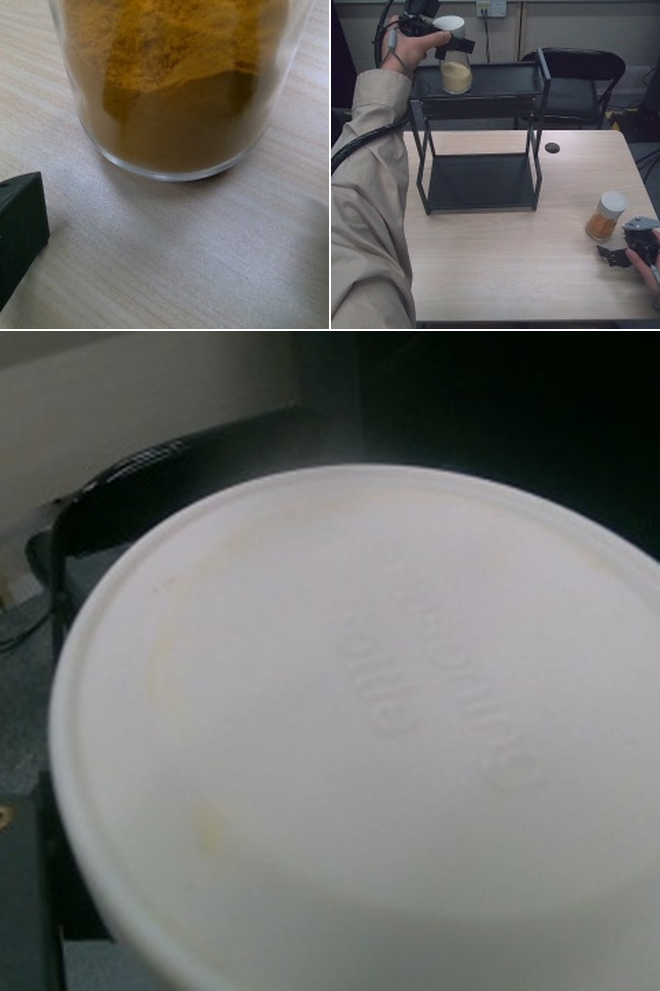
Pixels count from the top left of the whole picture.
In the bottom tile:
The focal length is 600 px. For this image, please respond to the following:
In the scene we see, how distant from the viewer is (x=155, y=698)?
0.08 m

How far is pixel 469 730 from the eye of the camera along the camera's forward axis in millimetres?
78

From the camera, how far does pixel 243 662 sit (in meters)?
0.08

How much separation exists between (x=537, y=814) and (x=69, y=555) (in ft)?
2.52

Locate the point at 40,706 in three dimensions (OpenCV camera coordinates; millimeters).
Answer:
(-666, 105, 1327)

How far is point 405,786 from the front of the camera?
7.3cm

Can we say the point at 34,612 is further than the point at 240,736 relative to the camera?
Yes

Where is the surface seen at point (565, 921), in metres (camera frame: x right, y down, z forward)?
(0.025, 0.027, 0.064)

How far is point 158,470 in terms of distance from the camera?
0.71 m

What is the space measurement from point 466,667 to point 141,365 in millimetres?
1690

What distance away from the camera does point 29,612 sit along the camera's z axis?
1539 mm

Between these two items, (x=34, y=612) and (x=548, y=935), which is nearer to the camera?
(x=548, y=935)

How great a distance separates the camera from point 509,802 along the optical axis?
0.237 ft

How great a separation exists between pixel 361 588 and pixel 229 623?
0.069ft

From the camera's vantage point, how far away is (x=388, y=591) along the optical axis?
9.2 centimetres

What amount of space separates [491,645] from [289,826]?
40mm

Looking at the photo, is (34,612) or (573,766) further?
(34,612)

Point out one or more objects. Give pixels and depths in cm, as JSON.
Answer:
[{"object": "round white lid", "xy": [424, 730], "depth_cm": 7.8}]
